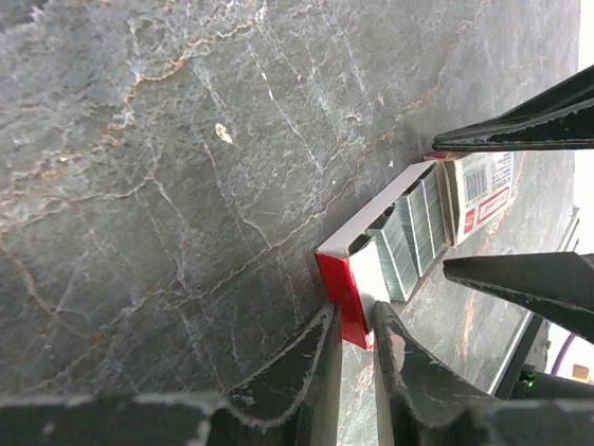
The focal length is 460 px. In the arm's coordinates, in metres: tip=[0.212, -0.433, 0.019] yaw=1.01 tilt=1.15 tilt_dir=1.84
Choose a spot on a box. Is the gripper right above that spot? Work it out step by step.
Box: pixel (474, 174)
Spot straight below the gripper: (356, 312)
Error right in the image ≈ 0.076 m
Error up in the image ≈ 0.046 m
Image right, in the arm's axes = (cos(yaw), sin(yaw)) = (cos(1.01), sin(1.01)) = (0.532, 0.847)
Image up, in the arm's axes = (-sin(yaw), cos(yaw)) = (-0.847, 0.532)
Move = error right × image right + error up × image up = 0.076 × (0.532, 0.847) + 0.046 × (-0.847, 0.532) = (0.001, 0.089) m
Target = tip + move = (0.212, -0.433) + (0.001, 0.089) = (0.213, -0.344) m
Length of the move = √(0.001² + 0.089²) = 0.089 m
Lined up (within 0.02 m)? 0.089 ≥ 0.02, so no
